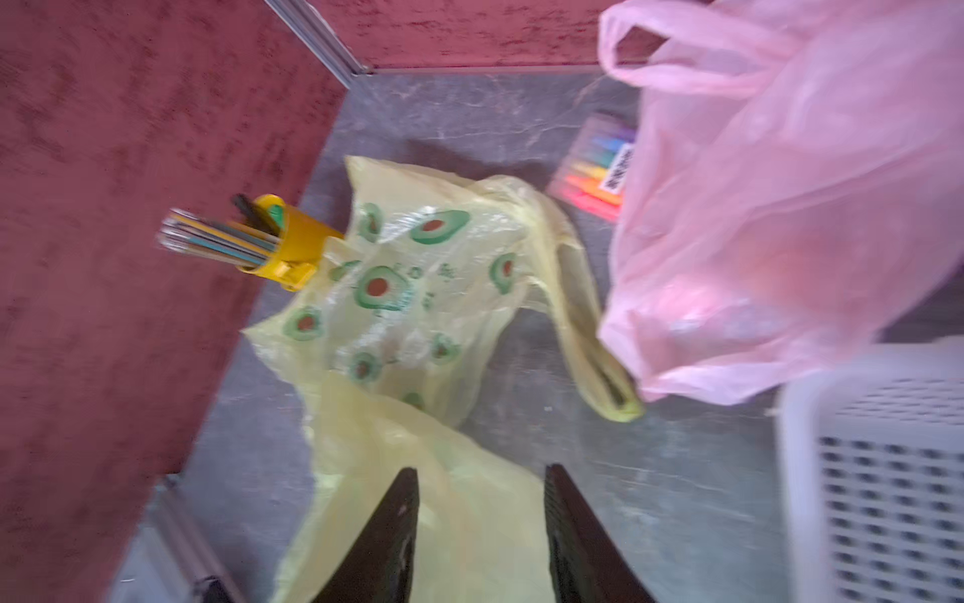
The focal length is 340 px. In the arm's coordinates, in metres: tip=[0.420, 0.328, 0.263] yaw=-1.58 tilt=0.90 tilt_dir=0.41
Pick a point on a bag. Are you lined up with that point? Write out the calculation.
Bag: pixel (788, 229)
Going straight down, the gripper lands at: (601, 445)
Gap right in the image ≈ 0.119 m
Gap up in the image ≈ 0.105 m
Image right, in the arm's axes = (cos(yaw), sin(yaw)) = (cos(-1.58), sin(-1.58)) = (-0.009, -1.000)
Image up, in the arm's axes = (-sin(yaw), cos(yaw)) = (1.000, -0.009)
Move = gap right * image right + gap up * image up = 0.119 * (-0.009, -1.000) + 0.105 * (1.000, -0.009) = (0.104, -0.120) m
Goal = tip + move = (0.420, 0.328) + (0.104, -0.120) = (0.524, 0.208) m
Distance to move = sqrt(0.104^2 + (-0.120)^2) = 0.159 m
Lined up (within 0.02 m)? 0.159 >= 0.02, so no
